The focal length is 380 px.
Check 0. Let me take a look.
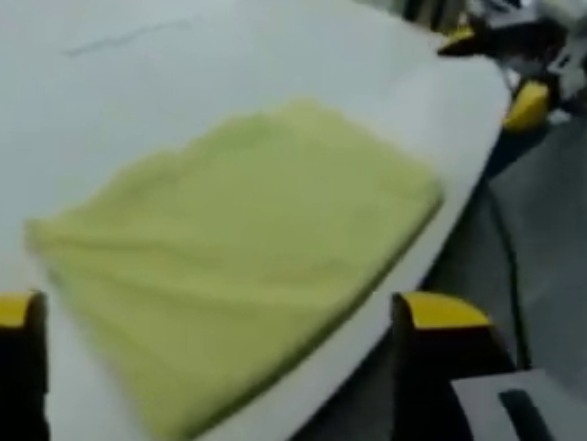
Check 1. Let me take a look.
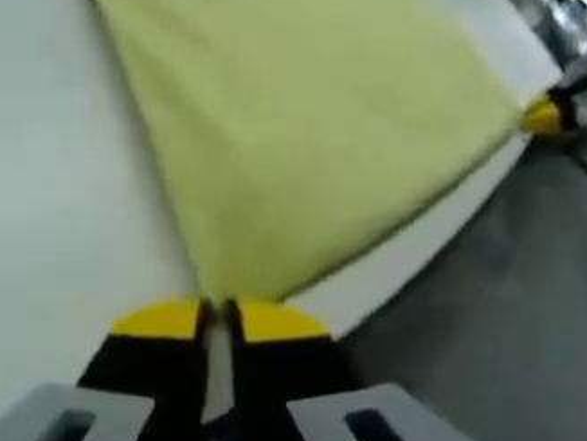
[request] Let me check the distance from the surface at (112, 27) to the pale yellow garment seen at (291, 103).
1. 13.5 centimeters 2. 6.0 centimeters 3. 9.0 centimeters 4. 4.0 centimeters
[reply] 3.
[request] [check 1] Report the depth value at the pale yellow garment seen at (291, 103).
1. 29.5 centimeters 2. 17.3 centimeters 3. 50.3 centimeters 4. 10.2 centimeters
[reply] 2.
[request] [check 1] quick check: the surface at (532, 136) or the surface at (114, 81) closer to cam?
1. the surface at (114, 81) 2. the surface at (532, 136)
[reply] 1.
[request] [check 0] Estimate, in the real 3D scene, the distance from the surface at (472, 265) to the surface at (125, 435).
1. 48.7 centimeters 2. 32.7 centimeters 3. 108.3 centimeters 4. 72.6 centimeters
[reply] 2.
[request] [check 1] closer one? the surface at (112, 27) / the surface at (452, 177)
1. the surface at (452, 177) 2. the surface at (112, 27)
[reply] 2.
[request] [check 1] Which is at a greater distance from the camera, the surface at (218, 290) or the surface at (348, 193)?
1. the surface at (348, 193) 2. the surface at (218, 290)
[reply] 1.
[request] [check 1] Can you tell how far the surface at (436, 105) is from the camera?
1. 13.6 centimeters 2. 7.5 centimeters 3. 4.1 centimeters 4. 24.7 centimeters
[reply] 4.
